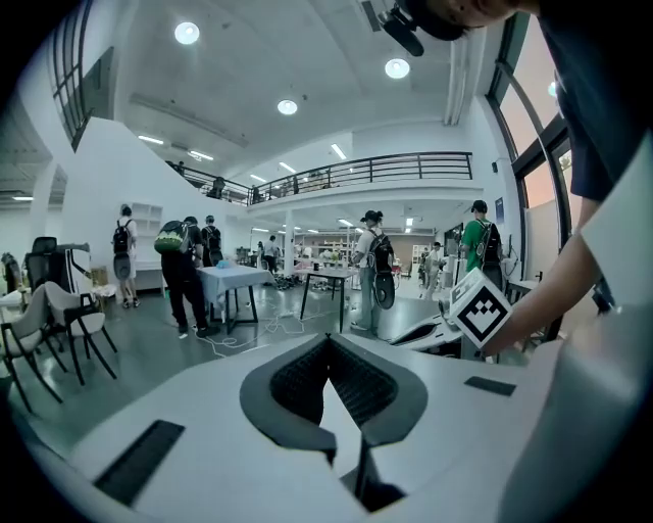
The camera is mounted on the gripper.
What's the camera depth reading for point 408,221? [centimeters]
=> 547 centimetres
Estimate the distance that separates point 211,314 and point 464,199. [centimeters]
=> 566 centimetres
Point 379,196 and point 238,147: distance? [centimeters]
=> 721 centimetres
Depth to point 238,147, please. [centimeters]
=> 600 centimetres
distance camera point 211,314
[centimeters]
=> 182 centimetres
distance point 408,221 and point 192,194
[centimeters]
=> 705 centimetres
